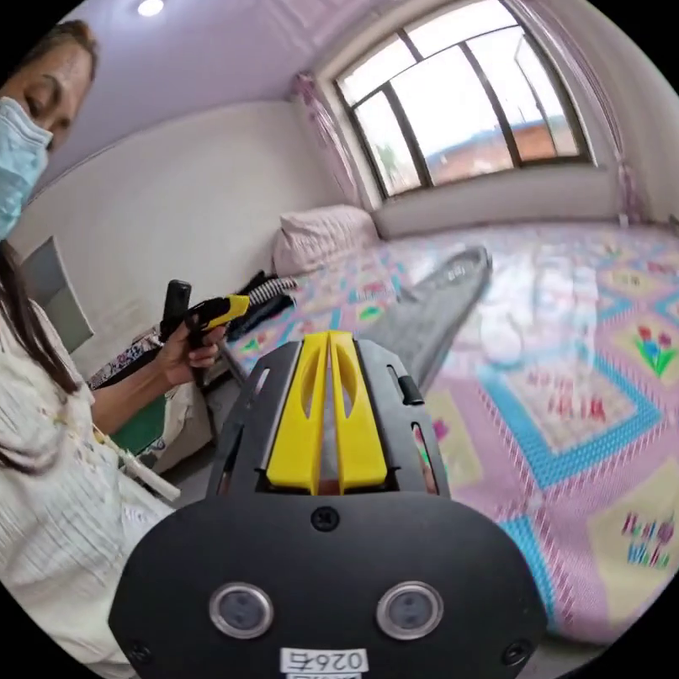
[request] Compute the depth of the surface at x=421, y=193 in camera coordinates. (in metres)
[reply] Approximately 1.61 m.
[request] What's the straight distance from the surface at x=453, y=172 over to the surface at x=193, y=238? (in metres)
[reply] Approximately 2.20 m.
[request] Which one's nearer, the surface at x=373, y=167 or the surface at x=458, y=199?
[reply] The surface at x=458, y=199.
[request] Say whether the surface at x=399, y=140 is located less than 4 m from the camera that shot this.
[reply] Yep.
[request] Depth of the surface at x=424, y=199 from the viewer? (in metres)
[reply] Approximately 1.63 m.
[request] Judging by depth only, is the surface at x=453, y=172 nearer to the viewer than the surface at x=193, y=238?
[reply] Yep.
